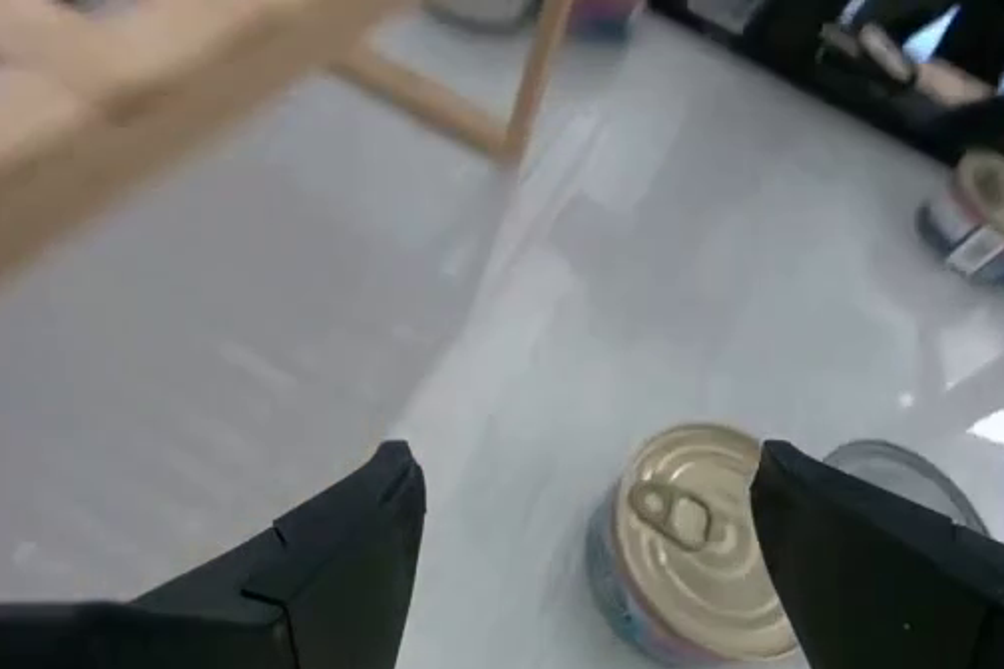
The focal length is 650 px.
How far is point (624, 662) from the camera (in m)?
0.235
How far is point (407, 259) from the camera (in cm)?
31.2
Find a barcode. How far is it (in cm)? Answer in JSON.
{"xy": [987, 241], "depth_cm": 40.5}
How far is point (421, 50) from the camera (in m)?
0.405
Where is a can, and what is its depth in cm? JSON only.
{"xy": [676, 574], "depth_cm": 21.4}
